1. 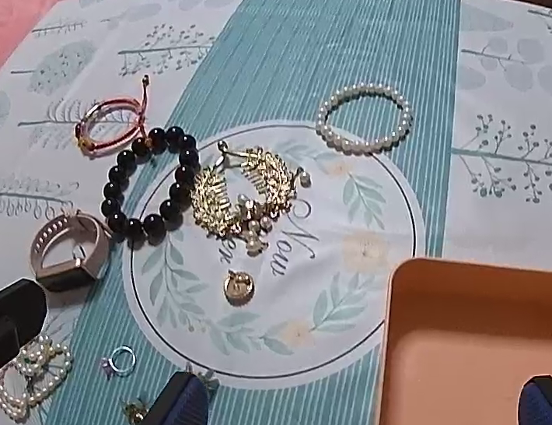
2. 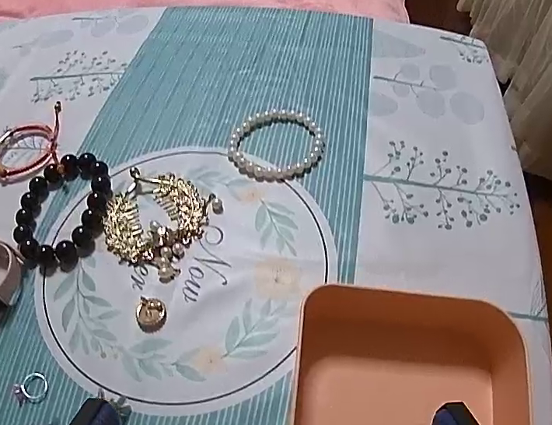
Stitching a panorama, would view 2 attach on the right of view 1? yes
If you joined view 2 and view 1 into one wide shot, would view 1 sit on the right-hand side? no
